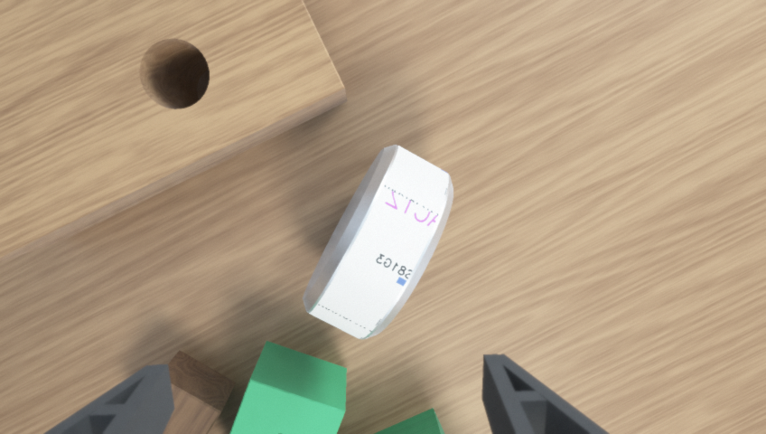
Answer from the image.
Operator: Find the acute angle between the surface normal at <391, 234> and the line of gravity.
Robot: 13°.
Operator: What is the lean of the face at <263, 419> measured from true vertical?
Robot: 90°.
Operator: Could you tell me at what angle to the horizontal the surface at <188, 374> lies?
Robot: 90°.
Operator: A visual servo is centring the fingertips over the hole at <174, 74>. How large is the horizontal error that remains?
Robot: 10 centimetres.
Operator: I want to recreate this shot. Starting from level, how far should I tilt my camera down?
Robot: 81°.
